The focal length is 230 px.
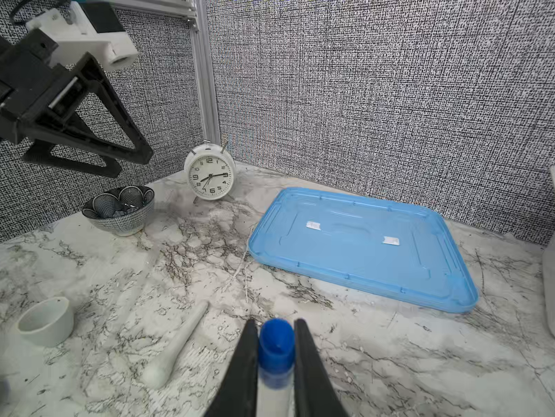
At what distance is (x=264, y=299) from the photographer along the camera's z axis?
1.068 feet

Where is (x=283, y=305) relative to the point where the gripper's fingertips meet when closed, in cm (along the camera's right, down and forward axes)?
(0.9, 7.4, 22.0)

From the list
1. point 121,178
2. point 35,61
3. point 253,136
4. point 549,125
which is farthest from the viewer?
point 253,136

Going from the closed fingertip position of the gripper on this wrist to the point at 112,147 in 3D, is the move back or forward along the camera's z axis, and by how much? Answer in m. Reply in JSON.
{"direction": "forward", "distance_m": 0.089}

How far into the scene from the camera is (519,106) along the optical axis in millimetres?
401

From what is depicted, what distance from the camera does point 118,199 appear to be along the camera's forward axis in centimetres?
46.5

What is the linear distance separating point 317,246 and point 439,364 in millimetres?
206

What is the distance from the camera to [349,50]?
50.8 centimetres

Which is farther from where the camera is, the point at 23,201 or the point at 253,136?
the point at 253,136

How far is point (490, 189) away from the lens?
0.463 metres

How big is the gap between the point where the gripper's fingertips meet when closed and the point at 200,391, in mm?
199

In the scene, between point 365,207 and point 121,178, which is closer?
point 365,207

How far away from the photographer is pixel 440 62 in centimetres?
43.2

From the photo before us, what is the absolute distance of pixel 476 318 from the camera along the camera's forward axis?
0.301 m

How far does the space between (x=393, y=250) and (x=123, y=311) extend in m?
0.410

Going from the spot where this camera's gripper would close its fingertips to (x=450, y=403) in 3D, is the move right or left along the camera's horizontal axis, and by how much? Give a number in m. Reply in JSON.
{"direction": "right", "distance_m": 0.166}

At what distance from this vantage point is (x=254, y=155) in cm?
77.5

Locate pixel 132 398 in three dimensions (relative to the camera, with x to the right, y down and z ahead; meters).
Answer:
(-0.141, 0.172, 0.231)

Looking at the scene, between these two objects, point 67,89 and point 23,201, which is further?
point 23,201

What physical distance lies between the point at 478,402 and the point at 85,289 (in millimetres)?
483

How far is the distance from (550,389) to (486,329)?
0.200 feet

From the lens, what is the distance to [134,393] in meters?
0.235

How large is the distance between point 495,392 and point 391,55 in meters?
0.519

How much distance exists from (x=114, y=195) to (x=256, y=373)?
505mm

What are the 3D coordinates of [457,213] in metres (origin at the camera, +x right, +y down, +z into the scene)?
(0.389, 0.009, 0.505)

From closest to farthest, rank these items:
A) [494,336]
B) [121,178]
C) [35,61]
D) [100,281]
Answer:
[35,61], [494,336], [100,281], [121,178]

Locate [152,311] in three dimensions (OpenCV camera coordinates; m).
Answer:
(-0.164, 0.126, 0.309)
